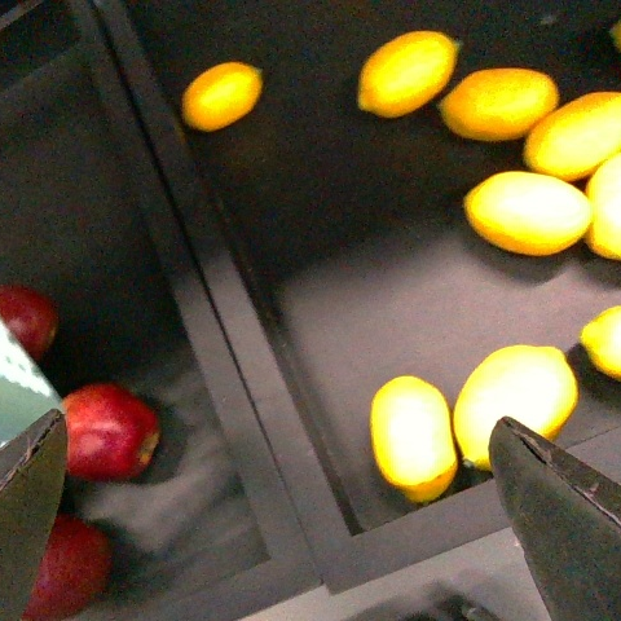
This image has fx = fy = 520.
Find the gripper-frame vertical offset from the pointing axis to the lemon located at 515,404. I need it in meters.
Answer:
The gripper's vertical error to the lemon located at 515,404, expressed in its own frame, is 0.137 meters down.
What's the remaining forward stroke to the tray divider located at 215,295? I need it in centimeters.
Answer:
The tray divider located at 215,295: 29.1 centimeters.
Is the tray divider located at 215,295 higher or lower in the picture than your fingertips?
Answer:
The tray divider located at 215,295 is higher in the picture.
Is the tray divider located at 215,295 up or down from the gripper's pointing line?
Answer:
In the gripper's own frame, pointing straight at the tray divider located at 215,295 requires the gripper to move down.
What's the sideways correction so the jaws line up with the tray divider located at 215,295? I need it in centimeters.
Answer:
2.5 centimeters to the left.
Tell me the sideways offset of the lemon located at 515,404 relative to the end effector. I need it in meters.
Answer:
0.165 meters to the right to line up with the lemon located at 515,404.
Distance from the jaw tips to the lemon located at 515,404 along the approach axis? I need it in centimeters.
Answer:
About 17.4 centimeters.
